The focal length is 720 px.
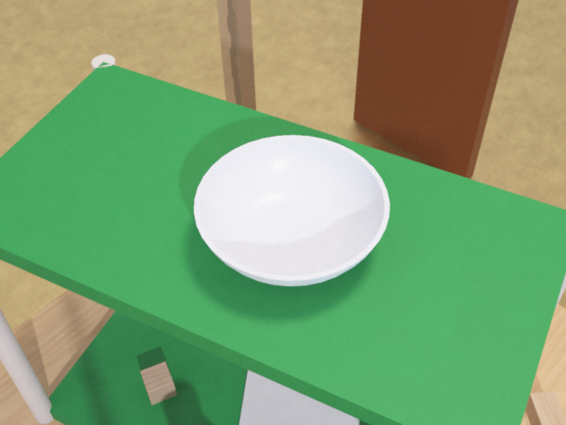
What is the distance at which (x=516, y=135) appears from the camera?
2055 millimetres

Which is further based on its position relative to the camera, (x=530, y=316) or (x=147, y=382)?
(x=147, y=382)

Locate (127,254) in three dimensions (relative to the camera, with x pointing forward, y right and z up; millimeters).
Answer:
(459, -99, -27)

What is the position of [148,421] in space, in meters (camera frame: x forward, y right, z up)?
(0.673, -0.125, -0.194)

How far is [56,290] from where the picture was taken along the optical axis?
5.639 ft

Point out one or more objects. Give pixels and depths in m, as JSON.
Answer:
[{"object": "cube", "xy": [158, 382], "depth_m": 0.671}]

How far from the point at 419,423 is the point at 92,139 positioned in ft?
1.007

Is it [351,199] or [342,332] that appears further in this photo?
[351,199]

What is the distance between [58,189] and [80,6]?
221.4 centimetres

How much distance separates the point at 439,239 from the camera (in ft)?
1.523

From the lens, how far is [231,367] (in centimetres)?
70.9

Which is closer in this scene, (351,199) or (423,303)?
(423,303)

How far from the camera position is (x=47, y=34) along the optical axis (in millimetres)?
2413

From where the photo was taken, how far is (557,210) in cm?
47.9

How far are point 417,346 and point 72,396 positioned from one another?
15.97 inches

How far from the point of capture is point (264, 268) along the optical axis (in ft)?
1.455

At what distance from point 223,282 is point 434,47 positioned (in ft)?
4.647

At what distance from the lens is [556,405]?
2.194 ft
